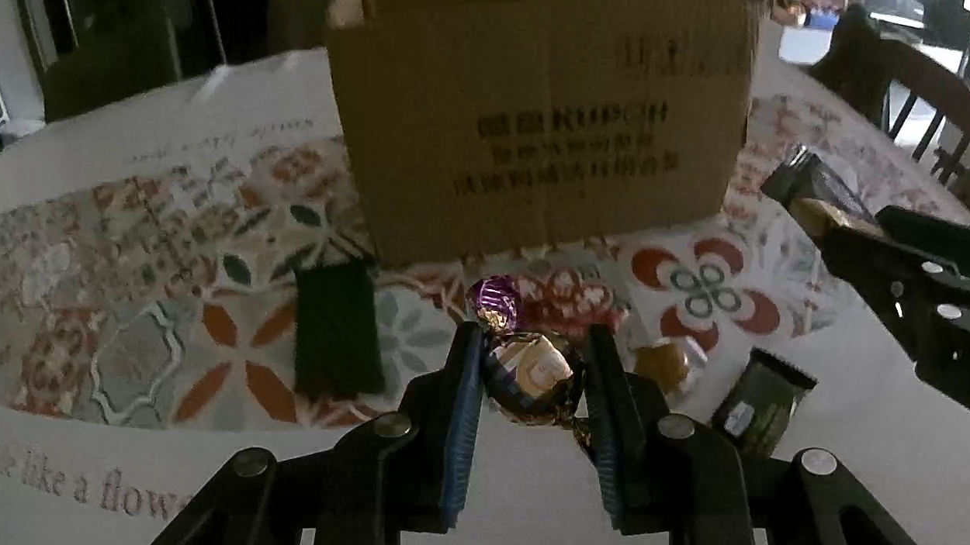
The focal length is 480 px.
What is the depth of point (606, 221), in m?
0.29
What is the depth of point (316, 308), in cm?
24.5
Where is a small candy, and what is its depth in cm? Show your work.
Location: (493, 300)
Edges: (476, 315), (519, 296)
Span in pixels = √((519 - 476)² + (315 - 296)²) = 47 px
True span ≈ 1.3 cm
Depth = focal length × true span / span in pixels = 480 × 1.3 / 47 = 13.3 cm
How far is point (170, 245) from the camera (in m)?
0.29
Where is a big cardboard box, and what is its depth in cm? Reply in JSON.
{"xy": [536, 101], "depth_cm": 22.5}
